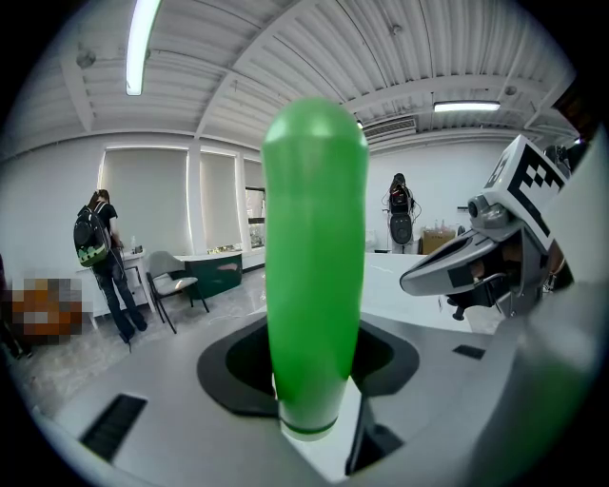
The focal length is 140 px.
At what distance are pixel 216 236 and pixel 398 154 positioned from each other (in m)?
4.23

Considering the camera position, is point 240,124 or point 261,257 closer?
point 240,124

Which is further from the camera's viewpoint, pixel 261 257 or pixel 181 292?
pixel 261 257

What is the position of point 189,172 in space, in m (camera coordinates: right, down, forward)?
(-1.998, -1.223, 1.942)

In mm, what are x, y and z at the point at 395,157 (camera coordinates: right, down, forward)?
(2043, -1955, 2673)

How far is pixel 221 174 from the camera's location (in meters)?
2.45

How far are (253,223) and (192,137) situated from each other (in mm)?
2172

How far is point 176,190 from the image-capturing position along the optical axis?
6.153 ft

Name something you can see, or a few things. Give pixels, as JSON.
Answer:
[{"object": "bottle", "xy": [314, 286]}]

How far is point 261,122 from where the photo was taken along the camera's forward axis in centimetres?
209.5

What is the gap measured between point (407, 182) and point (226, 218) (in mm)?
3893

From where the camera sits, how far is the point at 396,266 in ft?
3.52

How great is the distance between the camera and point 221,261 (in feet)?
6.09

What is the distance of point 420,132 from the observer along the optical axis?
7.059 feet

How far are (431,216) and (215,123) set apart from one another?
452.8 cm

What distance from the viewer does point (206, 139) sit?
202.8 centimetres

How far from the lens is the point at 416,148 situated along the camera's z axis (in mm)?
2330

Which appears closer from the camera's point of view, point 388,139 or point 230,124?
point 230,124
